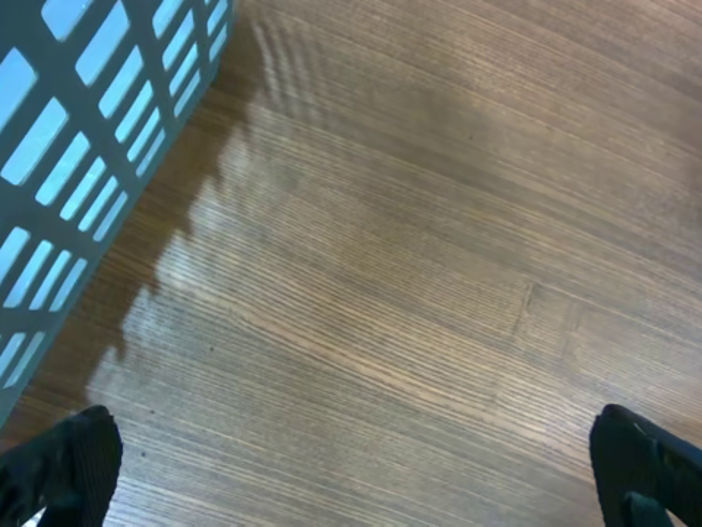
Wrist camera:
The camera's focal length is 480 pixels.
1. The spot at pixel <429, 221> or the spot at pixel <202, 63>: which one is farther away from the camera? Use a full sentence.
In terms of distance to the camera, between the spot at pixel <429, 221> and the spot at pixel <202, 63> the larger belongs to the spot at pixel <429, 221>.
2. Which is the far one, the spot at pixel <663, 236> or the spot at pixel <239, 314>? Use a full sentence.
Of the two, the spot at pixel <663, 236> and the spot at pixel <239, 314>, the farther is the spot at pixel <663, 236>.
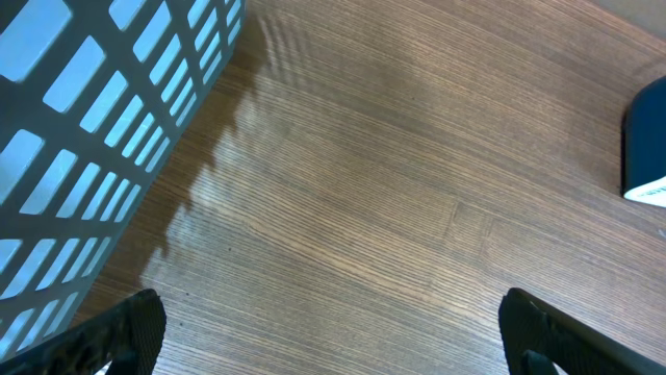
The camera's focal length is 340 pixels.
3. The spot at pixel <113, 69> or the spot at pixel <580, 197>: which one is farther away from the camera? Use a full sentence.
In terms of distance to the camera, between the spot at pixel <113, 69> and the spot at pixel <580, 197> the larger belongs to the spot at pixel <580, 197>.
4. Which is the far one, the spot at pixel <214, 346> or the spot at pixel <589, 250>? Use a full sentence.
Of the two, the spot at pixel <214, 346> and the spot at pixel <589, 250>, the farther is the spot at pixel <589, 250>.
